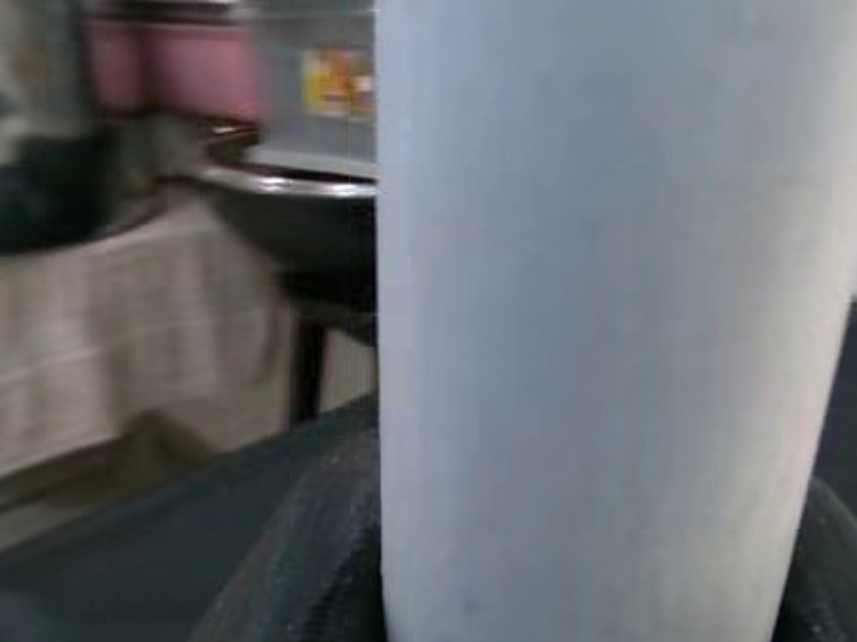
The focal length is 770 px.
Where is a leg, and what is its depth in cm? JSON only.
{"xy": [604, 301], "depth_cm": 5.1}
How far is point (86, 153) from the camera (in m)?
0.82
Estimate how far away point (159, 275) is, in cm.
89.7
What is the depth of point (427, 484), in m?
0.06
